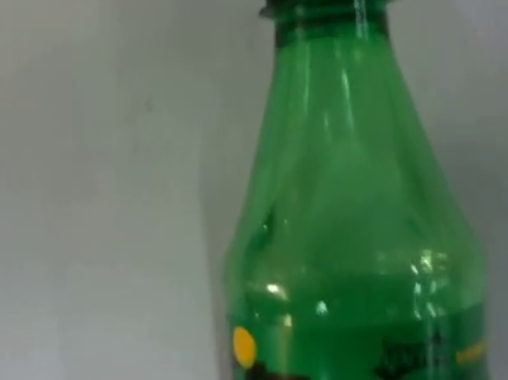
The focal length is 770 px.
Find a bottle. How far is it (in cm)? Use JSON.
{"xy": [353, 275], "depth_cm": 16.5}
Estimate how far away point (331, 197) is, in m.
0.170
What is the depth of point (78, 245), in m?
0.227
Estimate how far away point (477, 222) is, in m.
0.220
